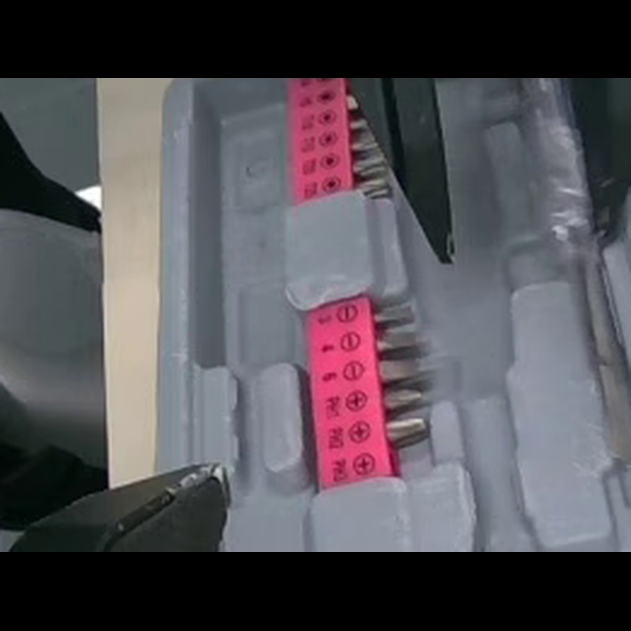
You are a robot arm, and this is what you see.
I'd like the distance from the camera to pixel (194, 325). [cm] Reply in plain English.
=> Its depth is about 23.2 cm.
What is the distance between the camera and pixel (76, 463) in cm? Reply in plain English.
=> Maybe 38.9 cm.
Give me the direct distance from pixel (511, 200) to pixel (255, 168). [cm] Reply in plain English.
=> Estimated: 7.4 cm.
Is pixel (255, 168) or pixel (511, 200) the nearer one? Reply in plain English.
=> That's pixel (511, 200).
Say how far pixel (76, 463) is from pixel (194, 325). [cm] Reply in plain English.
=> Around 18.0 cm, point to point.
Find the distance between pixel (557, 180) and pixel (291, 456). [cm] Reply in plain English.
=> Estimated: 9.1 cm.
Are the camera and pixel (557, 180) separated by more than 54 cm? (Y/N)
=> N
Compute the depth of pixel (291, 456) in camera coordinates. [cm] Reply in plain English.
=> Somewhere near 20.8 cm.
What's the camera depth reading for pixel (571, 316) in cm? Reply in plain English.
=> Pixel (571, 316) sits about 20.5 cm away.
